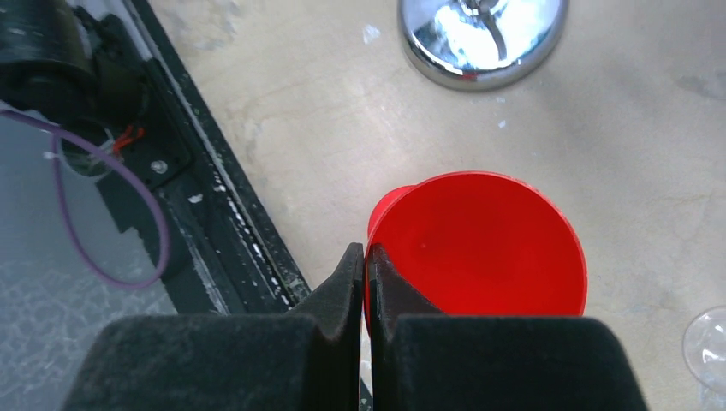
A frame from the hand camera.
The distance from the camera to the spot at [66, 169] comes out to 41 cm.
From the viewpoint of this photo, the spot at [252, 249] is 37 cm away.
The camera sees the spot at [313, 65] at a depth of 37 cm.
